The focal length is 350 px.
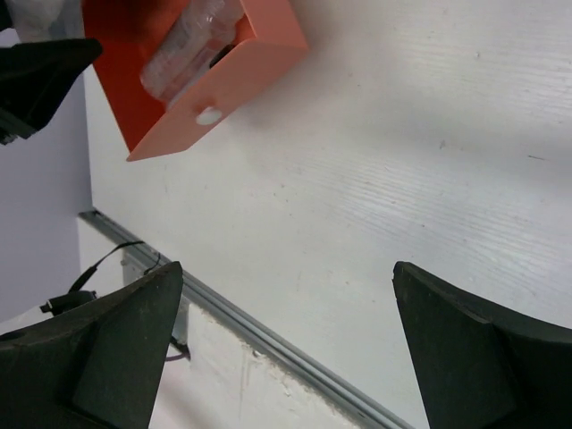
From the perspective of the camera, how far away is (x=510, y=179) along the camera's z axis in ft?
0.812

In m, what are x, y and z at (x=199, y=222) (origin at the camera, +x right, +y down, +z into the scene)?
(-0.127, 0.008, 0.491)

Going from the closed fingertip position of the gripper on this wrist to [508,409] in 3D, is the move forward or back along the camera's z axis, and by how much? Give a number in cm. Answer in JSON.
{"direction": "back", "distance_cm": 7.7}

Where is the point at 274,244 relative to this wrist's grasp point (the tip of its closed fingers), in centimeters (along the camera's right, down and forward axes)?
(-1.6, 0.8, 25.8)

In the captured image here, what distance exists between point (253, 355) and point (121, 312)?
399 millimetres

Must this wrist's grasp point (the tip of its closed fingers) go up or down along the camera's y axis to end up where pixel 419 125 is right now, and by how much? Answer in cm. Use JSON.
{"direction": "up", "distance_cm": 9.6}

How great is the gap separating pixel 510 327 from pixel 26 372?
0.320 ft

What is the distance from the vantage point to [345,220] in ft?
1.118

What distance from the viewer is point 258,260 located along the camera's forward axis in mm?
430

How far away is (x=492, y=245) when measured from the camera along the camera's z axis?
263 mm

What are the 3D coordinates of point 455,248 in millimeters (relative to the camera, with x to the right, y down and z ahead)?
(133, 26, 281)

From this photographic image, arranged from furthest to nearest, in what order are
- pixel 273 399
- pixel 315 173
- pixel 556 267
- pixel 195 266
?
1. pixel 195 266
2. pixel 273 399
3. pixel 315 173
4. pixel 556 267

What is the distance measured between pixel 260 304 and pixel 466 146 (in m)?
0.298

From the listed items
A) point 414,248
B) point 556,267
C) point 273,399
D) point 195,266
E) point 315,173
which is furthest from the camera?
point 195,266

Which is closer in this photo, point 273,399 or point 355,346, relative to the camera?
point 355,346

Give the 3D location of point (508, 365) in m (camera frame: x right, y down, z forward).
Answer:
(0.045, 0.031, 0.071)

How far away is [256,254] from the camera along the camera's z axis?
1.408 ft

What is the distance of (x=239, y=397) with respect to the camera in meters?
0.502

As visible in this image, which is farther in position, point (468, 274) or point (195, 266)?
point (195, 266)

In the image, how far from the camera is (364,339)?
1.163ft

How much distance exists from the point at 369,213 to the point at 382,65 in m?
0.126

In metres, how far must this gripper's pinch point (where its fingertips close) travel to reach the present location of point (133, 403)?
0.071

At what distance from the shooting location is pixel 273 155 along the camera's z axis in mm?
382

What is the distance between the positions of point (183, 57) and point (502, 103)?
0.790ft

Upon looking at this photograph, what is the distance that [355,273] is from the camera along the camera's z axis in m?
0.346

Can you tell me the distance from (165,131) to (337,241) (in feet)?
0.618

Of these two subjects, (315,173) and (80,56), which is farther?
(315,173)
